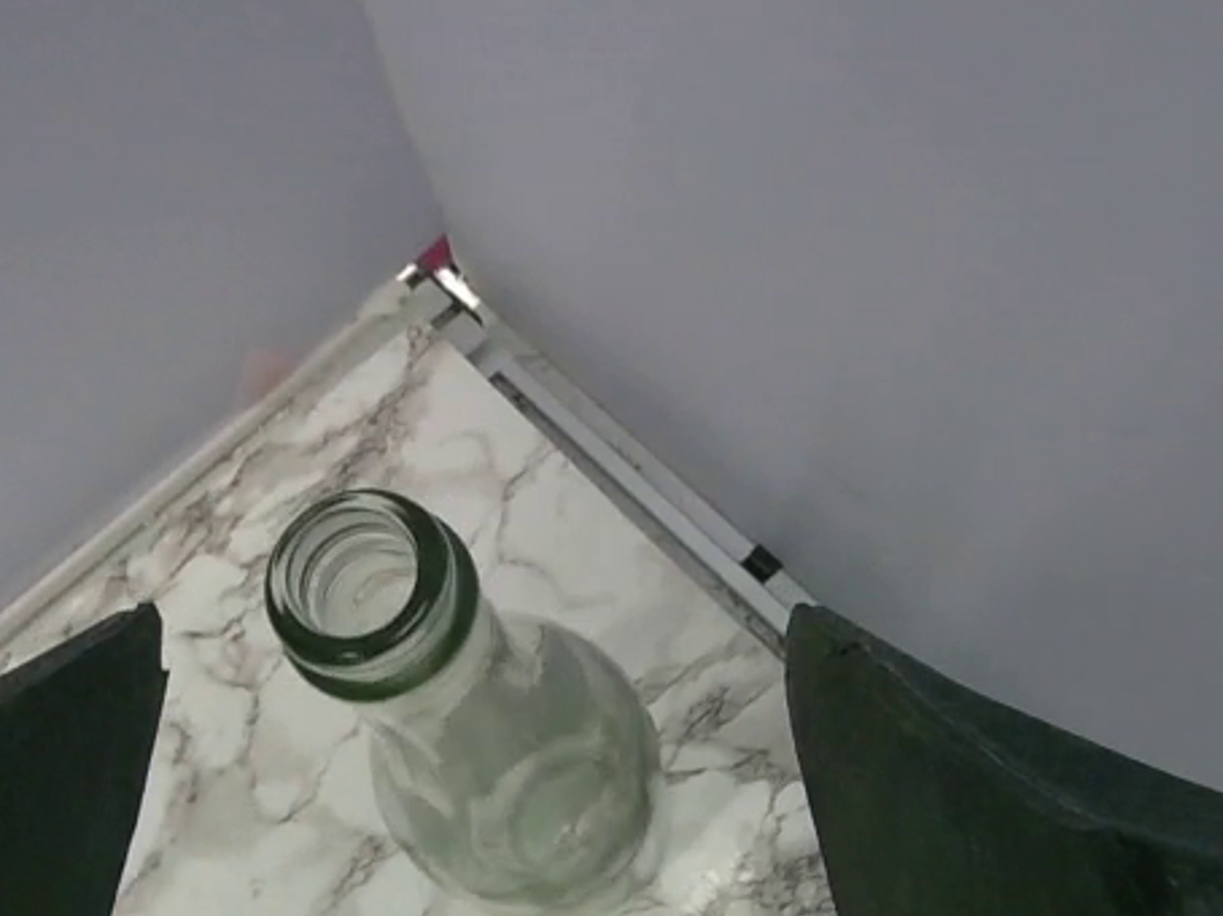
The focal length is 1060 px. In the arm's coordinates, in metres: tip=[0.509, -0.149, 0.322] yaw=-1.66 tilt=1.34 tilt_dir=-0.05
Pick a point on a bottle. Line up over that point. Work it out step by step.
Bottle: pixel (513, 734)
Spot straight below the gripper: (484, 657)
Offset right in the image: about -0.010 m (measured in the arm's xy plane; from this camera angle, the point appears right of the landing spot)
Offset up in the image: about 0.008 m (measured in the arm's xy plane; from this camera angle, the point appears below the landing spot)
Image right, in the arm's axes = (cos(yaw), sin(yaw)) = (cos(-1.66), sin(-1.66)) = (-0.089, -0.996)
Image up, in the arm's axes = (-sin(yaw), cos(yaw)) = (0.996, -0.089)
Move = offset right * image right + offset up * image up = -0.010 * (-0.089, -0.996) + 0.008 * (0.996, -0.089) = (0.009, 0.009) m
Goal = tip + move = (0.509, -0.149) + (0.009, 0.009) = (0.518, -0.140) m
Distance to move = sqrt(0.009^2 + 0.009^2) = 0.013 m
Lined up already (within 0.02 m)? 0.013 < 0.02, so yes
